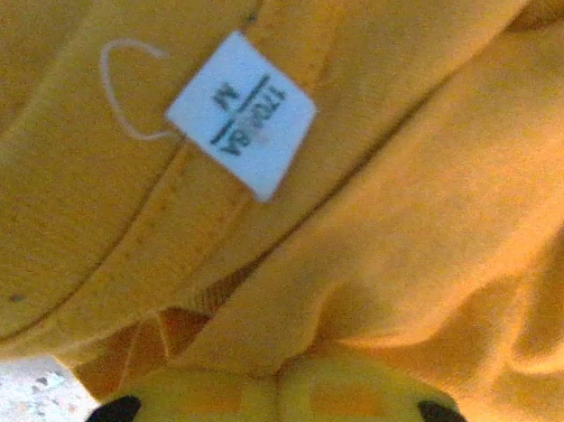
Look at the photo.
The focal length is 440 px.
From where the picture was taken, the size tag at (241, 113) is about 6.6 cm away.
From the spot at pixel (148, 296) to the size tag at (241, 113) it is 3.2 cm.
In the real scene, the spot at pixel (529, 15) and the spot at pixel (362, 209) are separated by 4.6 cm, point to point.
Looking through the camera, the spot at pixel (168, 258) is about 6.9 cm away.
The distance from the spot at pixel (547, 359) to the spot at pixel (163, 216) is 8.1 cm.
